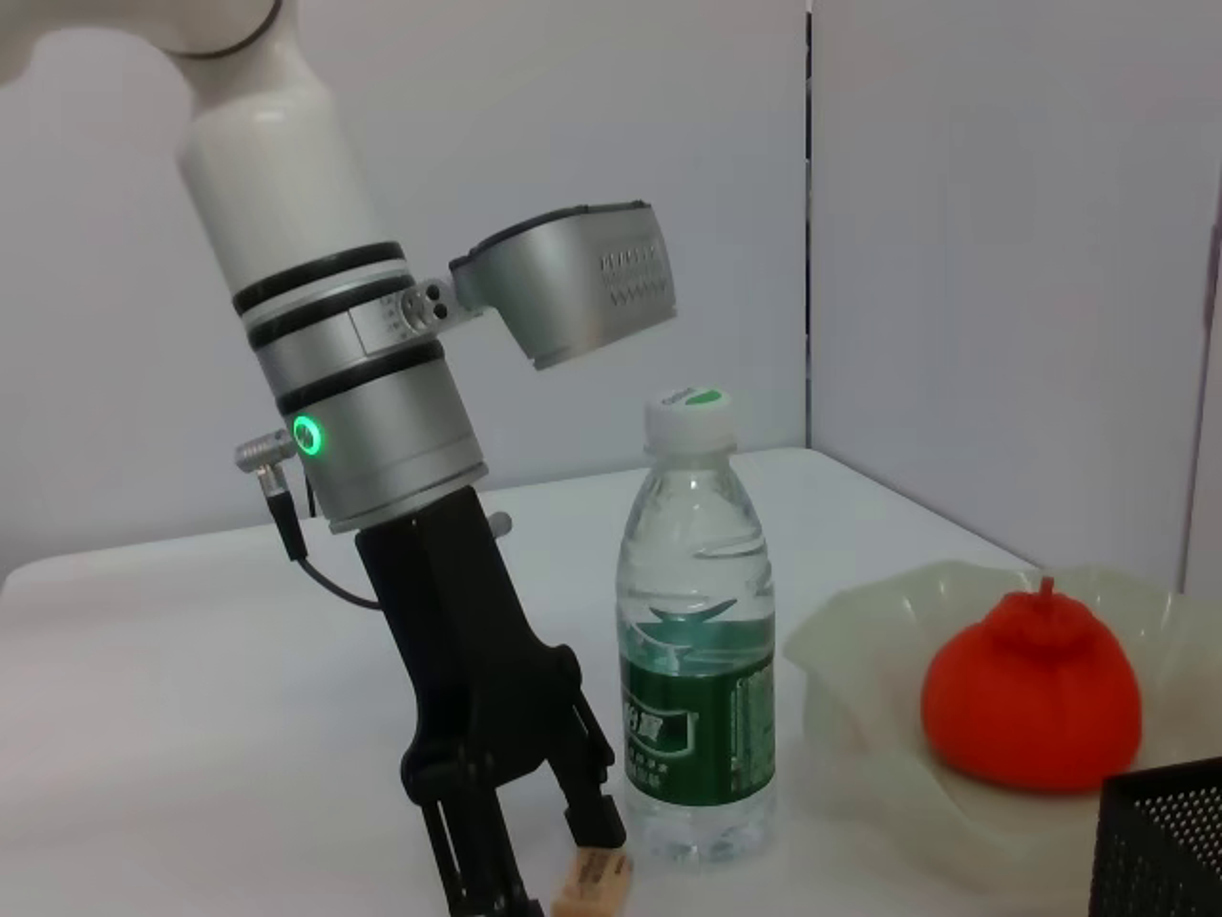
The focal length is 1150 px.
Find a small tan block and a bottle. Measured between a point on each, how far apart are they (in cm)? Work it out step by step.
Small tan block: pixel (594, 874), depth ≈ 42.0 cm
Bottle: pixel (695, 648), depth ≈ 41.2 cm
Difference across the image ≈ 9.0 cm
Depth difference = 42.0 - 41.2 = 0.8 cm
Total distance = sqrt(difference across the image^2 + depth difference^2) = sqrt(9.0^2 + 0.8^2) = 9.0 cm
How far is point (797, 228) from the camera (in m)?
0.907
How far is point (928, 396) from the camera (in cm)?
78.6
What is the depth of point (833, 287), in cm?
88.8
